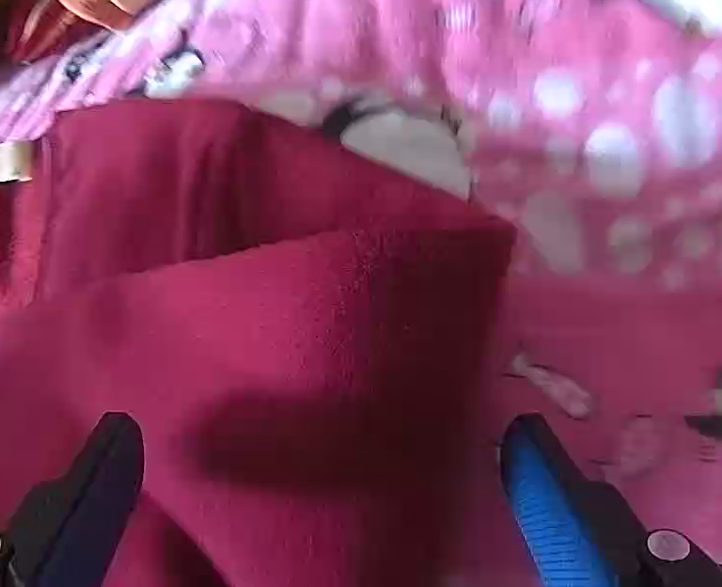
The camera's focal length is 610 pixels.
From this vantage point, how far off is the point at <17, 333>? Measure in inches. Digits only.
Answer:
8.0
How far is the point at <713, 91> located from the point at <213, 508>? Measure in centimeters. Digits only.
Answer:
16.6
